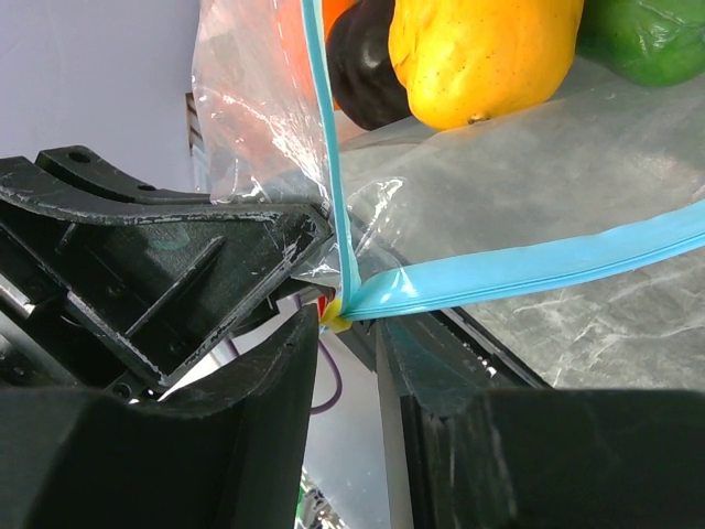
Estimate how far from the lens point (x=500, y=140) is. I'd say 0.263 meters.
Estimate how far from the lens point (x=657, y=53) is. I'd say 0.150 meters.
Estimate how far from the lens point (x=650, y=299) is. I'd say 0.229 meters.
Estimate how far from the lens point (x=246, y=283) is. I'd say 0.149 meters.
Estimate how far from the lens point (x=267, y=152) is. I'd say 0.156 meters.
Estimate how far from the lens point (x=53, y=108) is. I'd say 0.477 meters.
